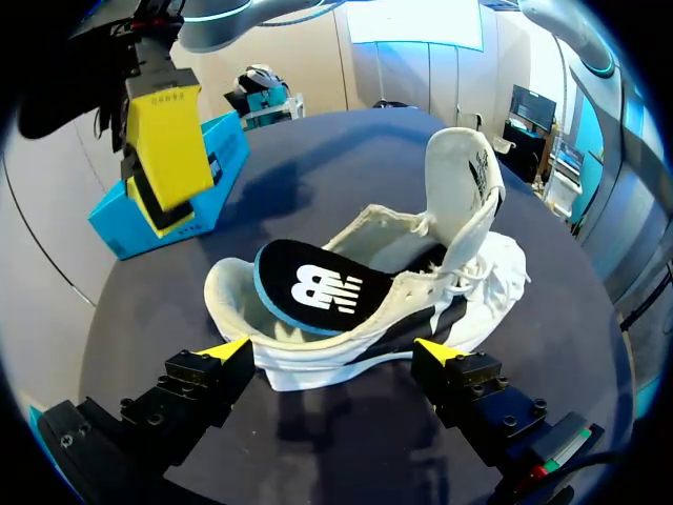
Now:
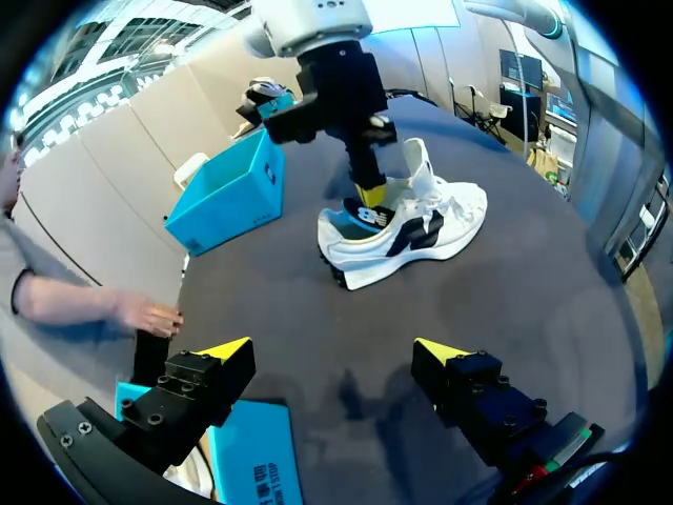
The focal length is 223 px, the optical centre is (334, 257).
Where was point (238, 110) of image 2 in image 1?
[226, 95]
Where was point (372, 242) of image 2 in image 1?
[321, 351]
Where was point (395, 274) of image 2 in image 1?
[357, 378]
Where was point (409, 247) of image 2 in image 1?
[393, 352]
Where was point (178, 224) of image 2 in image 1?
[99, 218]
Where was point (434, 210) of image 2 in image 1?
[459, 295]
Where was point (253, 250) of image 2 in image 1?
[171, 274]
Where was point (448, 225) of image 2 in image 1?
[470, 315]
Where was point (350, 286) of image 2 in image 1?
[276, 387]
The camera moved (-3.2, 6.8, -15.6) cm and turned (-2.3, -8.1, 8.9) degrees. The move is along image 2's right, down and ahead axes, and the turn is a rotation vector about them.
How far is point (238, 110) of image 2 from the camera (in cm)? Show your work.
Match in image 1: (226, 95)
Lens distortion: too large to triangulate
Depth: about 148.5 cm
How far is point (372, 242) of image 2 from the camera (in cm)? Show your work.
Match in image 1: (321, 351)
Lens distortion: small
With the camera's turn undone = (321, 351) rotated by (2.3, 8.1, -8.9) degrees = (366, 340)
Disparity in y = 340 - 242 = 98 px
Pixels from centre = 340 - 257 = 83 px
Depth = (focal length * move down - pixels from centre * move ahead) / disparity = (223 * 6.8 - 83 * (-15.6)) / 98 = (1516.4 - (-1294.8)) / 98 = 2811.2 / 98 = 28.7 cm
